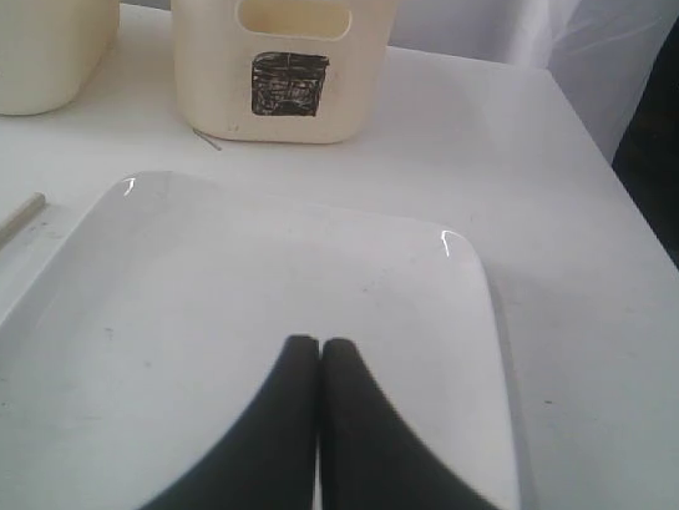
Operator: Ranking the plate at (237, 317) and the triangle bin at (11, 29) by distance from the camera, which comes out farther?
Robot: The triangle bin, by depth.
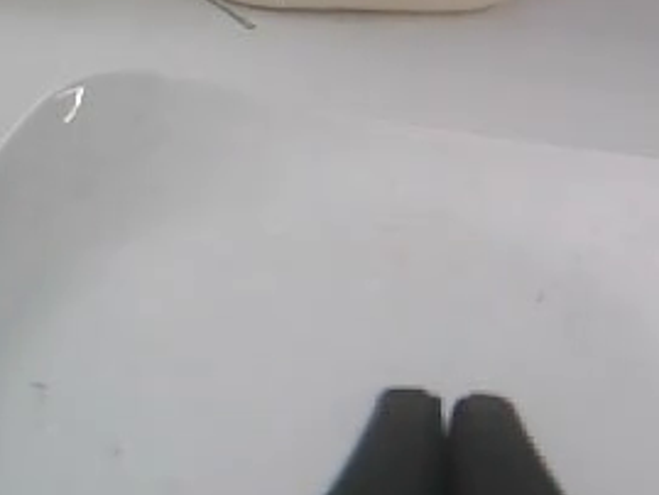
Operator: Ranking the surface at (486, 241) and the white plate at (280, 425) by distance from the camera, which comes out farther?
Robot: The surface at (486, 241), by depth.
